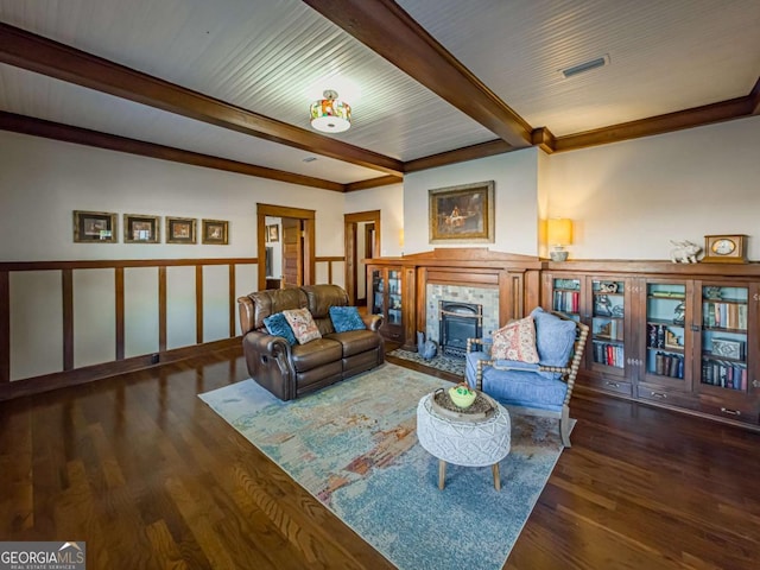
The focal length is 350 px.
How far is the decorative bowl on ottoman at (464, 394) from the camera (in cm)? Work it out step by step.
Edges: (448, 395), (477, 395)
Actual size ≈ 18.1 cm
Size in the image = 477 - 448 = 29 px
Distance = focal length · actual size / size in the image = 350 · 18.1 / 29 = 218.4 cm
